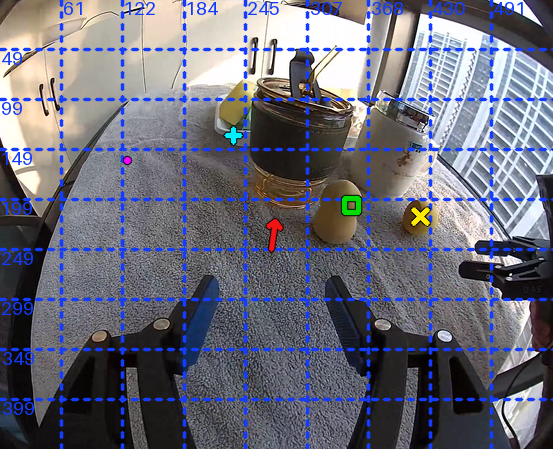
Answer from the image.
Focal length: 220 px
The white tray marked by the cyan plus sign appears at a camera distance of 26.5 cm.
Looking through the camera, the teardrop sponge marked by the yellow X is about 19.8 cm away.
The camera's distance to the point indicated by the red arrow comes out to 20.6 cm.
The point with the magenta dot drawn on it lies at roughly 24.7 cm from the camera.
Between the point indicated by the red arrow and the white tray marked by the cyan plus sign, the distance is 13.6 cm.
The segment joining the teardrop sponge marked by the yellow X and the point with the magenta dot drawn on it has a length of 36.4 cm.
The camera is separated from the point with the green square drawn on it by 16.8 cm.
